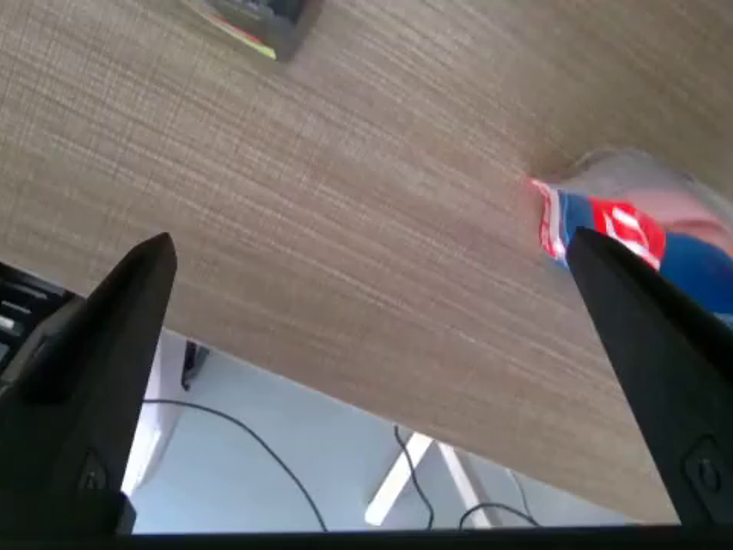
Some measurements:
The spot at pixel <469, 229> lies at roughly 26 cm from the camera.
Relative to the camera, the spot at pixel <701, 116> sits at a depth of 26 cm.
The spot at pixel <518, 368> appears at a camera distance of 29 cm.
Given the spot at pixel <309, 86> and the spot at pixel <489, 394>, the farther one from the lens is the spot at pixel <489, 394>.
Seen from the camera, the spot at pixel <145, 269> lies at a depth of 10 cm.
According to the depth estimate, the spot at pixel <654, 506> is 34 cm from the camera.
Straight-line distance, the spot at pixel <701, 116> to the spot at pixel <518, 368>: 16 cm.
